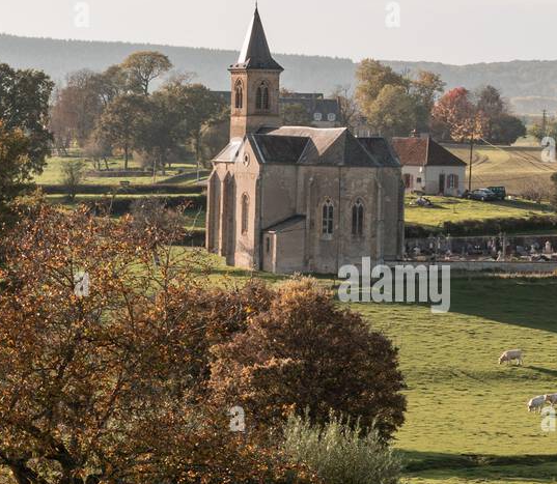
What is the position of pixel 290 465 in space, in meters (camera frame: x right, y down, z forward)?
(0.25, 4.64, 31.57)

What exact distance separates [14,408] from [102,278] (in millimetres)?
3241

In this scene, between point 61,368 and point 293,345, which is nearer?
point 61,368

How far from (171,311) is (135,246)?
5.24 ft

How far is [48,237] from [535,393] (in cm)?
4815

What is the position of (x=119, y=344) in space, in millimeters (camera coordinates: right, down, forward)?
(-3162, 2059, 30836)

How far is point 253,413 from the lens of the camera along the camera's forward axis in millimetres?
40529

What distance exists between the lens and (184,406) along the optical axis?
3167 cm

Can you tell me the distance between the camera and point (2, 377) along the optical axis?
30134mm

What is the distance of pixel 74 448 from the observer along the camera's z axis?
99.7 feet

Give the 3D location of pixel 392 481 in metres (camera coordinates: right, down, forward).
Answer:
(2.82, 5.95, 37.67)

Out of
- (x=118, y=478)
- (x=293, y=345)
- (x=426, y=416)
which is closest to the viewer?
(x=118, y=478)

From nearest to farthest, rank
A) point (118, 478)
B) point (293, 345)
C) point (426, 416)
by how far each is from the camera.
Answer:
point (118, 478)
point (293, 345)
point (426, 416)

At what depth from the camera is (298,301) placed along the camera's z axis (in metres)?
58.1

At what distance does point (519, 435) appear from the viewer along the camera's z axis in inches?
2548

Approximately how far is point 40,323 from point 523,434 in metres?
38.5

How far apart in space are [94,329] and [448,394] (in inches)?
1853

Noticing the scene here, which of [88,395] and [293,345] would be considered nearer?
[88,395]

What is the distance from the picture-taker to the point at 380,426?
185ft

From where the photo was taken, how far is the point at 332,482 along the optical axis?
120 feet

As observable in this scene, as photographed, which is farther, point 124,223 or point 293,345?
point 293,345

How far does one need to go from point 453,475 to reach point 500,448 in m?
5.64

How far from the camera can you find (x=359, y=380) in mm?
56075
